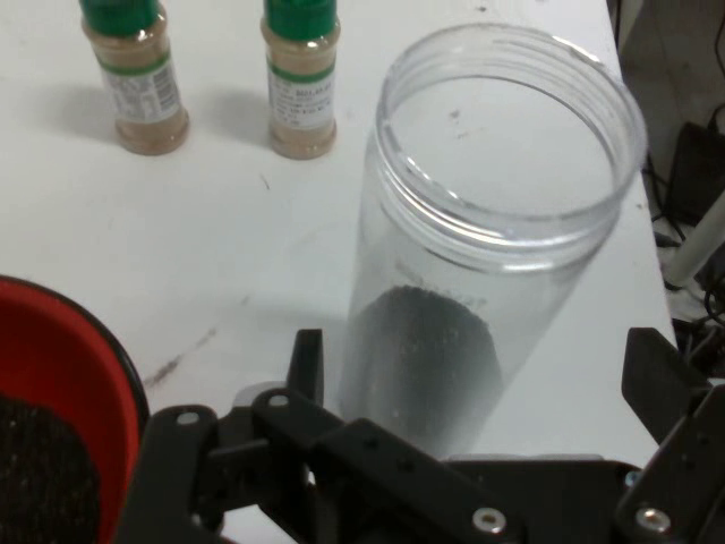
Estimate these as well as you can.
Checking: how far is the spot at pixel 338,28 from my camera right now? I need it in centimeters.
About 31.9 cm.
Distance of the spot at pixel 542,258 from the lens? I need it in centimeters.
About 15.5 cm.
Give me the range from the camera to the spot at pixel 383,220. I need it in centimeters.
About 16.6 cm.
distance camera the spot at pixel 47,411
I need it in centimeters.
About 27.7 cm.
